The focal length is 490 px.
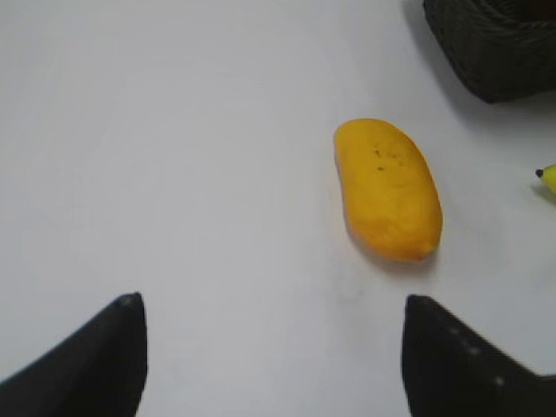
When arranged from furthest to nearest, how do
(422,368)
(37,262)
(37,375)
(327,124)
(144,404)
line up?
(327,124) → (37,262) → (144,404) → (422,368) → (37,375)

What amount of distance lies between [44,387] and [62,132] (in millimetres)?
385

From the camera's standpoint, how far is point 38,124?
425 mm

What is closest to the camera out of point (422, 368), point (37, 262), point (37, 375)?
point (37, 375)

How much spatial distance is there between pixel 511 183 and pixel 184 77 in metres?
0.29

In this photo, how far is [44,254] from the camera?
1.188ft

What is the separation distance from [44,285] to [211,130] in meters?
0.18

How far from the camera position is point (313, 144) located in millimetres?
415

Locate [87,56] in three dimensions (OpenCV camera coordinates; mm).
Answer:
(-183, -146, 469)

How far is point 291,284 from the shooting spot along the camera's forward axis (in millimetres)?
349

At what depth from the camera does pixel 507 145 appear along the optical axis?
412 millimetres

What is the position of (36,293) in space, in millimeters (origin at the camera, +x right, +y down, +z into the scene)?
(-170, 60, 346)

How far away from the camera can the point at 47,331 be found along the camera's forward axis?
1.092ft

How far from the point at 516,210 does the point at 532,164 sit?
0.05m

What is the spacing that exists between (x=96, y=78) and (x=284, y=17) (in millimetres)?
195

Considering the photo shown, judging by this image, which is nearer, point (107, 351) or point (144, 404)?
point (107, 351)

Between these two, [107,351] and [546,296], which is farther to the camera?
[546,296]

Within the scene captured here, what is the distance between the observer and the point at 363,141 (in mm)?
355

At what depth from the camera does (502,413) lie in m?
0.07

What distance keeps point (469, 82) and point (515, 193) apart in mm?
106

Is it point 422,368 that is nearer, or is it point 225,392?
point 422,368

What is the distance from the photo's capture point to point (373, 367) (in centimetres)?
32.0

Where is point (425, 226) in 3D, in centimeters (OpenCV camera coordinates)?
(9.2, 1.1, 31.2)
